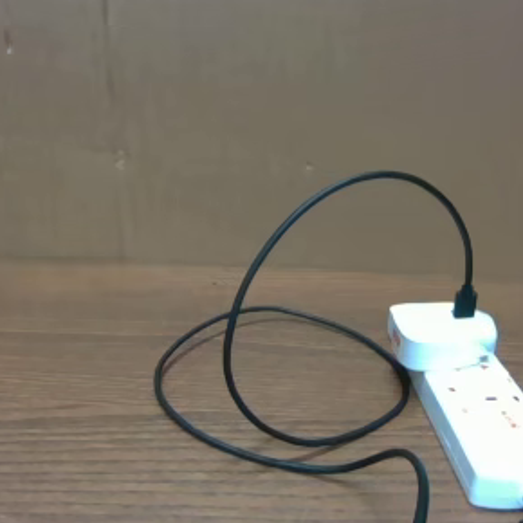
Let's figure out how wide the white adapter block @ (x=439, y=339) is.
A. 21 millimetres
B. 45 millimetres
C. 31 millimetres
B.
What's the real length of the white adapter block @ (x=439, y=339), longest dimension?
A. 636 millimetres
B. 305 millimetres
C. 147 millimetres
D. 71 millimetres
D.
